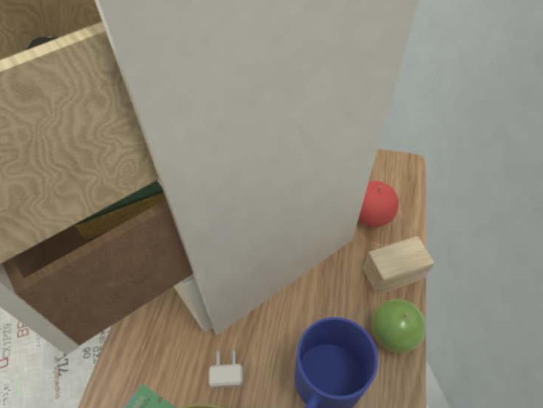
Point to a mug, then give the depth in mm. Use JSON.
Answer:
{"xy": [333, 368], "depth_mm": 528}

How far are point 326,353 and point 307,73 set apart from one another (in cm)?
36.0

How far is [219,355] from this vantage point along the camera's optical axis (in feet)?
1.749

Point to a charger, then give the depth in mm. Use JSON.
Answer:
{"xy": [226, 374], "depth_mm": 514}

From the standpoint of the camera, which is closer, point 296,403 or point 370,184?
point 296,403

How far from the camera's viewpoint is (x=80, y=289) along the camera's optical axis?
340mm

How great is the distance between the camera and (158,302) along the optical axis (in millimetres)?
584

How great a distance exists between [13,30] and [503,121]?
71.9 cm

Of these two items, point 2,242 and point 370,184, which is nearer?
point 2,242

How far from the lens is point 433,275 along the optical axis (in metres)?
1.126

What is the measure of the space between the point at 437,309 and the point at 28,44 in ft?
3.562

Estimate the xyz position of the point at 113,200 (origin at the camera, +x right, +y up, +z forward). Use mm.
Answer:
(-107, 2, 297)

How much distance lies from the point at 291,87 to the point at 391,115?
0.886 m

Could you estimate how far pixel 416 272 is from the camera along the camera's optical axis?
564 millimetres

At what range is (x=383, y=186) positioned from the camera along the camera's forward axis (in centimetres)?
61.4

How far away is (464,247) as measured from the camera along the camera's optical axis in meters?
0.954

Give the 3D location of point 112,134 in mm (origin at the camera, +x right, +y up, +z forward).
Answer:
(-94, 41, 260)

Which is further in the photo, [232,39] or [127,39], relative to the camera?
[232,39]

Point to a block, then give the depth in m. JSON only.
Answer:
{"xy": [398, 265], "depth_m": 0.557}

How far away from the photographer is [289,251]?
1.700 ft
